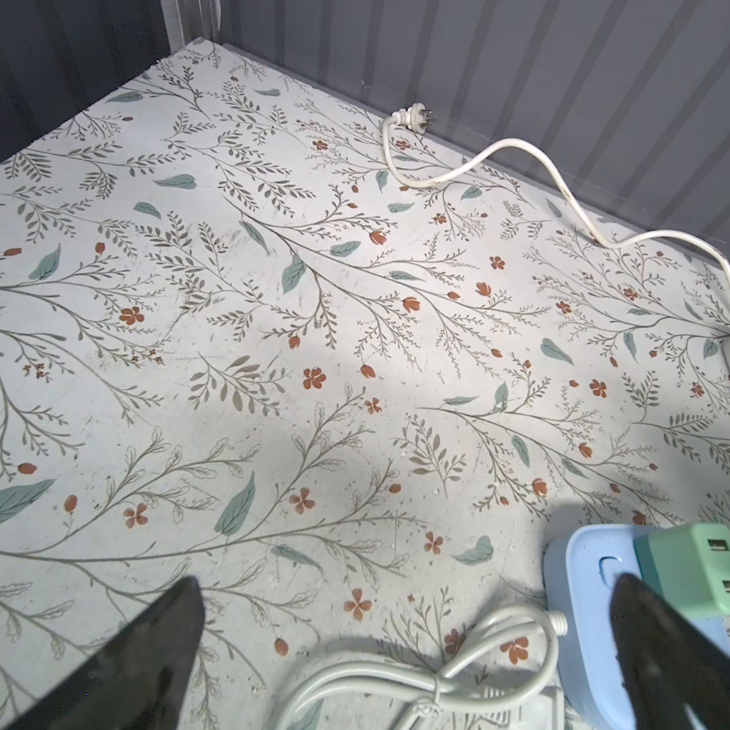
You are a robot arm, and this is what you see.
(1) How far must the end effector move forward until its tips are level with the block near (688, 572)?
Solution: roughly 8.2 centimetres
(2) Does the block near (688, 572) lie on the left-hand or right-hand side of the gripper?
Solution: right
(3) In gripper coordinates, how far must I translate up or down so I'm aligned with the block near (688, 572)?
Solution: down by 9.9 centimetres
